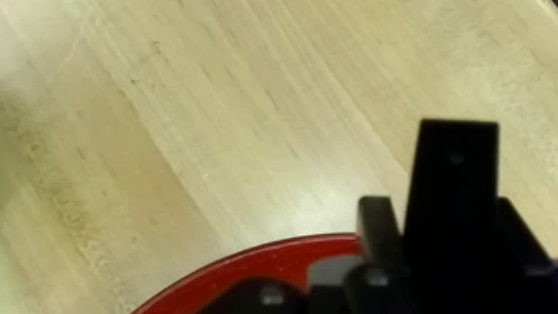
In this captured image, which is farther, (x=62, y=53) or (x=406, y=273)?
(x=62, y=53)

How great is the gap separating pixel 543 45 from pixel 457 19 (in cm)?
4.0

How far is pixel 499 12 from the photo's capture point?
31.8 centimetres

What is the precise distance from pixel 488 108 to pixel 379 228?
17.9 cm

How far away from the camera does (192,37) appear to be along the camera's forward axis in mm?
330

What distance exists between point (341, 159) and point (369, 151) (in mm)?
13

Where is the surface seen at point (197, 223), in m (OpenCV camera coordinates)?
(-0.035, 0.029, 0.311)

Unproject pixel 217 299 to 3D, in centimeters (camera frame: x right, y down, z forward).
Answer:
(-1.0, 2.4, 11.8)

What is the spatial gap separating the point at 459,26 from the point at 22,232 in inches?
8.44

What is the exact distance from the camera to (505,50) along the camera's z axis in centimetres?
31.4

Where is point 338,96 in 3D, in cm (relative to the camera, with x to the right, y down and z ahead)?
(2.7, -2.7, 31.7)

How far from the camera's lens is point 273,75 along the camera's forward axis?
322mm

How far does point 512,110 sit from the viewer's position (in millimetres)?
307

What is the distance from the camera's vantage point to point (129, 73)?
33.0 centimetres

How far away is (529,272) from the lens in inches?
5.21

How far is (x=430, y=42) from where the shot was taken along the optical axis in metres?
0.318

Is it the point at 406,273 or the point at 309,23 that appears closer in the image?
the point at 406,273

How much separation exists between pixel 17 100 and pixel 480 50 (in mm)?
211

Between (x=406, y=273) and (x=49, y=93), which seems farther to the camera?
(x=49, y=93)

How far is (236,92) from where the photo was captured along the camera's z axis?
0.322 metres

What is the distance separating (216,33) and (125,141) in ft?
0.211
